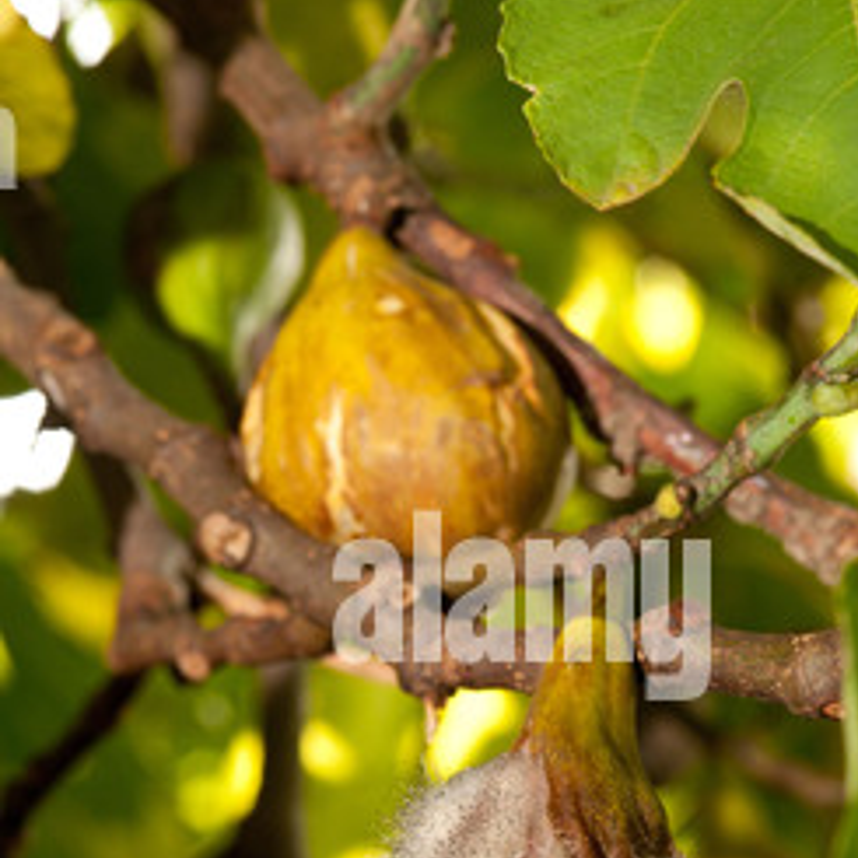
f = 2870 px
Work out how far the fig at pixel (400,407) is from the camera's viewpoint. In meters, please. 0.395
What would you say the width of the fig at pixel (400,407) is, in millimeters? 44
